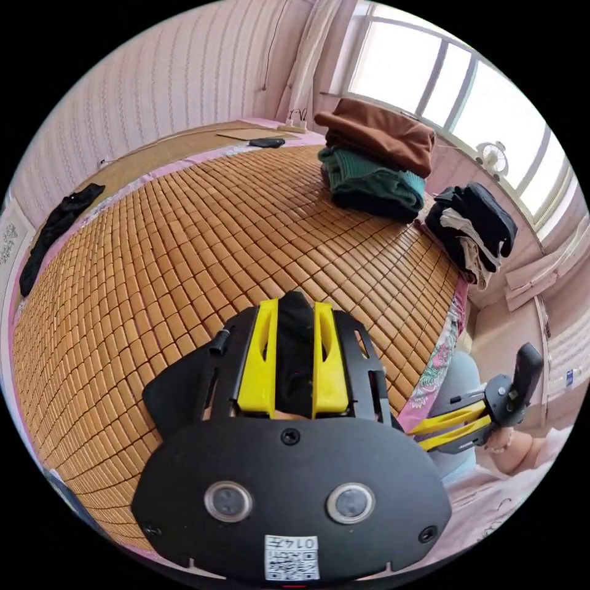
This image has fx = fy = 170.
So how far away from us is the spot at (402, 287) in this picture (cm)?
The depth is 30.5 centimetres.
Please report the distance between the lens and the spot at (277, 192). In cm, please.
39.4 centimetres or so.
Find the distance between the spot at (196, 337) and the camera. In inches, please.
Looks like 8.3 inches.
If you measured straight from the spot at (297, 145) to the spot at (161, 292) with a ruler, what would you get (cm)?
I'd say 89.0 centimetres.
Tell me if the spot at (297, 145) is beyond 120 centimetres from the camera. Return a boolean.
False
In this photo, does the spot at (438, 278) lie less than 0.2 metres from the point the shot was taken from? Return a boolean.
False
